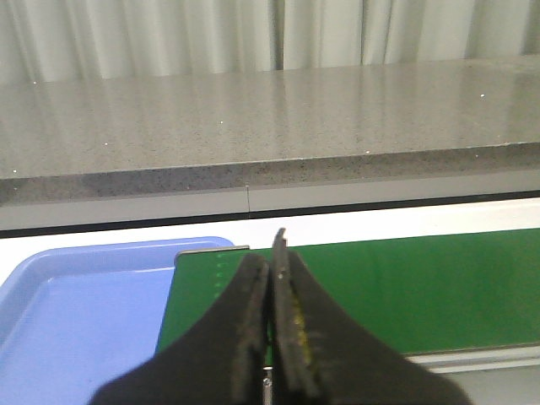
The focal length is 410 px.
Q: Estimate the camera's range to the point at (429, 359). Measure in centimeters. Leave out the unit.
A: 31.1
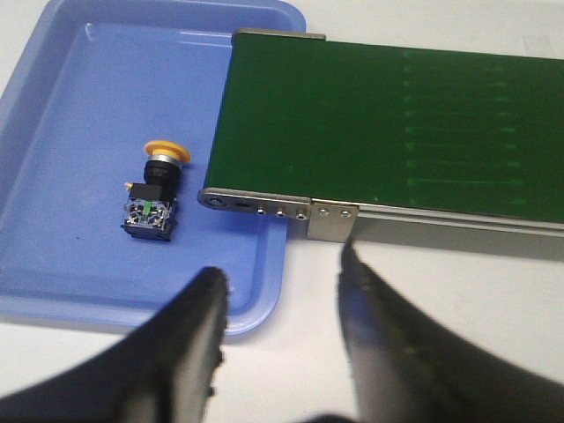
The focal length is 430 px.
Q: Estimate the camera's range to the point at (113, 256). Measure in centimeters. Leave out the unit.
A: 34.7
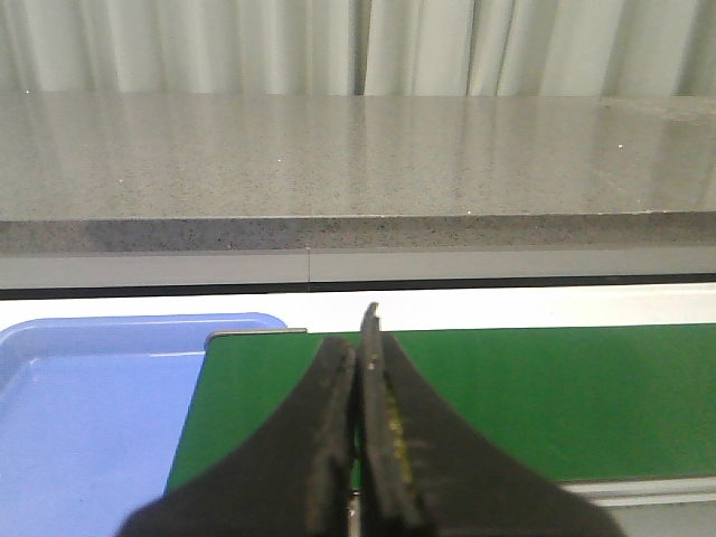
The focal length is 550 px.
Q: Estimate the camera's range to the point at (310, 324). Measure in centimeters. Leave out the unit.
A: 55.6
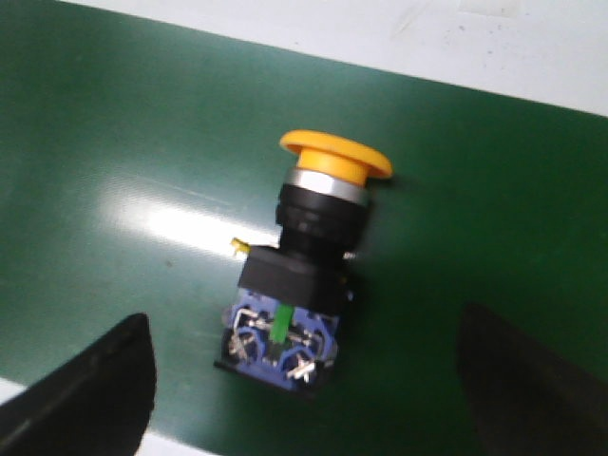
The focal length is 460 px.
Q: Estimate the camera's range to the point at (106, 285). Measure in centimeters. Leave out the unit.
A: 17.7
